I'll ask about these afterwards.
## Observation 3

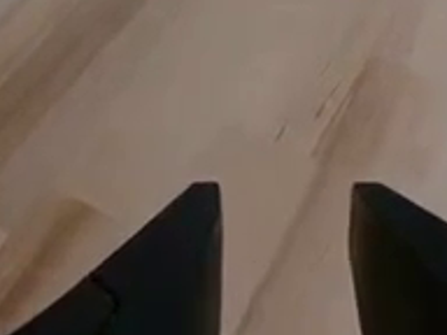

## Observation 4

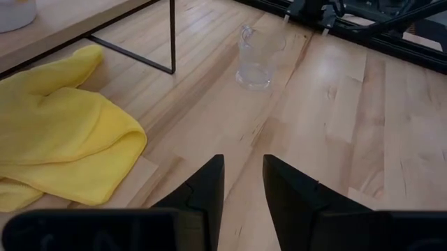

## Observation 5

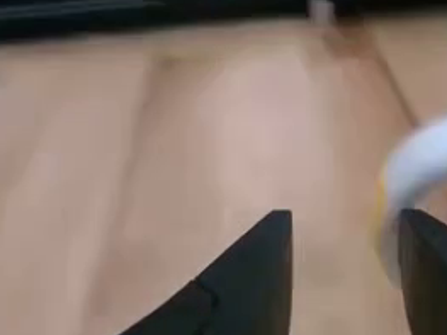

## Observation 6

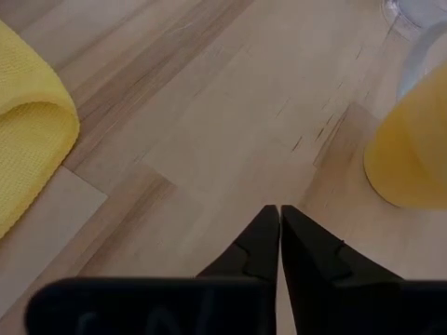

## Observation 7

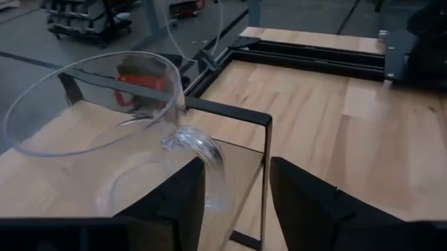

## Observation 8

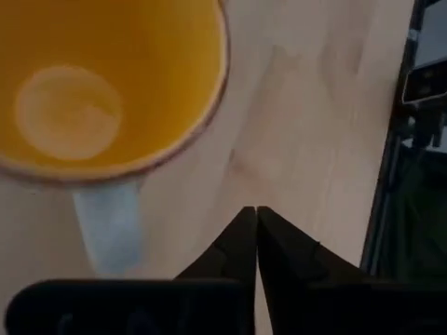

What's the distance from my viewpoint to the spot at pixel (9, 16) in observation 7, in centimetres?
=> 409.7 centimetres.
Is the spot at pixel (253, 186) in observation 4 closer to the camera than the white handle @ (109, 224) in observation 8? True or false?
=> False.
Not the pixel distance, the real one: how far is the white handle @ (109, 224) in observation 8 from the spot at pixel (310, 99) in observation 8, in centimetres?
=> 18.4 centimetres.
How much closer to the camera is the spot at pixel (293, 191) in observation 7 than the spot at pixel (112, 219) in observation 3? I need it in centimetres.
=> 21.3 centimetres.
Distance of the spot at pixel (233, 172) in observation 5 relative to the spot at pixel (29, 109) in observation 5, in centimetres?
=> 13.0 centimetres.
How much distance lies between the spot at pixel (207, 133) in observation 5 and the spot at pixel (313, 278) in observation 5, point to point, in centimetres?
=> 10.3 centimetres.
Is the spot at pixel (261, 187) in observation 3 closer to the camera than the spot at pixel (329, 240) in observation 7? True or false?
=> False.
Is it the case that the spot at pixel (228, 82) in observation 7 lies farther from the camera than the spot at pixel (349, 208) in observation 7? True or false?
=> True.
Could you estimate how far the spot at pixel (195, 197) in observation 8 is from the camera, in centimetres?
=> 19.6 centimetres.
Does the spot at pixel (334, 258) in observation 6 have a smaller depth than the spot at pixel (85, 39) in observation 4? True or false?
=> True.
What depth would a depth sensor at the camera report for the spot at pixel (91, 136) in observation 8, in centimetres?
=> 16.9 centimetres.
